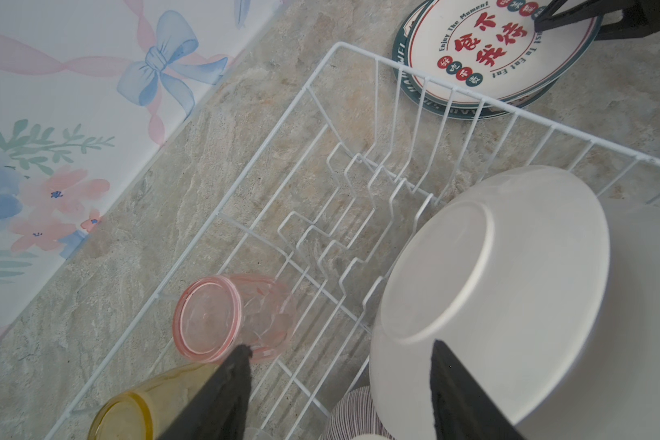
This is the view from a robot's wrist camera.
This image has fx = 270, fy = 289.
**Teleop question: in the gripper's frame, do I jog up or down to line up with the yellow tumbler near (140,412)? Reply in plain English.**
In gripper coordinates, the vertical direction toward the yellow tumbler near (140,412) is down.

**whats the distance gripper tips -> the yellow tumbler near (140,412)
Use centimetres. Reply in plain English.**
Right now, the yellow tumbler near (140,412) is 21.9 centimetres from the gripper tips.

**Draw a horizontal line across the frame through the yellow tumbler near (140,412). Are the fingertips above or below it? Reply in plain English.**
The fingertips appear above the yellow tumbler near (140,412) in the frame.

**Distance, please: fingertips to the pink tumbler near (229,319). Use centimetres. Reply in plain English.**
Straight-line range from the fingertips to the pink tumbler near (229,319): 15.4 centimetres.

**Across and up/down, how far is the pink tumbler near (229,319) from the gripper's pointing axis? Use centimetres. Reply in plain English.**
To line the gripper up with the pink tumbler near (229,319) in its own frame, it should move 8.2 centimetres left and 8.8 centimetres down.

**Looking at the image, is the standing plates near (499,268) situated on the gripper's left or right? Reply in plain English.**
To line up with the standing plates near (499,268), the gripper must shift right.

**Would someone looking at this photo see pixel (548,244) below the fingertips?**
No.

